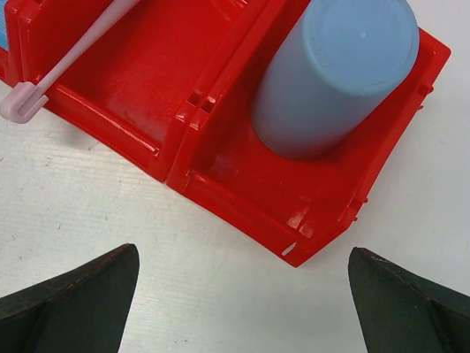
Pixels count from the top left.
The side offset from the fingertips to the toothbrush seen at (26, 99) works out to 14 centimeters left.
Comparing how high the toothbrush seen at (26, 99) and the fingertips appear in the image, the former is higher.
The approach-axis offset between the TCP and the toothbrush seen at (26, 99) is 12 centimeters.
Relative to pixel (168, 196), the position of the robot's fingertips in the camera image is lower.
